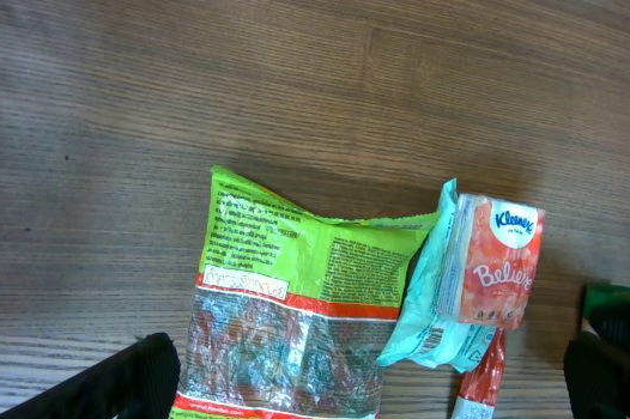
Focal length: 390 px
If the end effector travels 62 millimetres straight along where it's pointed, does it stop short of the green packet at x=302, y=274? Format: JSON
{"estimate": true}
